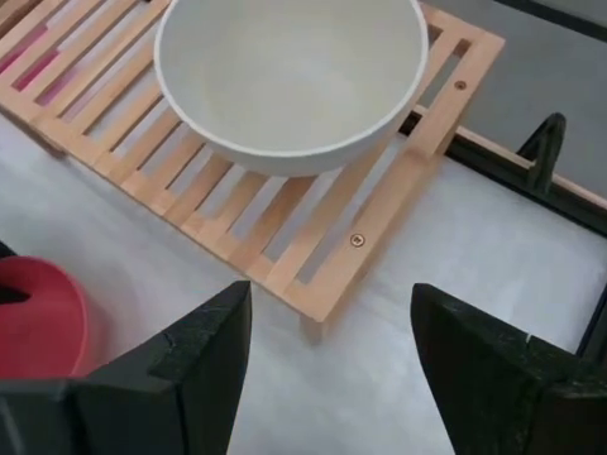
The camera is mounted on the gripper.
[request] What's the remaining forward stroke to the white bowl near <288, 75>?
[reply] 8.2 in
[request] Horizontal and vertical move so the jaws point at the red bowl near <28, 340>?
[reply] Left: 11.5 in; down: 8.0 in
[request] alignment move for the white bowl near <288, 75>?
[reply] Left: 0.6 in; up: 2.2 in
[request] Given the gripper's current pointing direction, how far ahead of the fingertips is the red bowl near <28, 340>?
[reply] 10.2 in
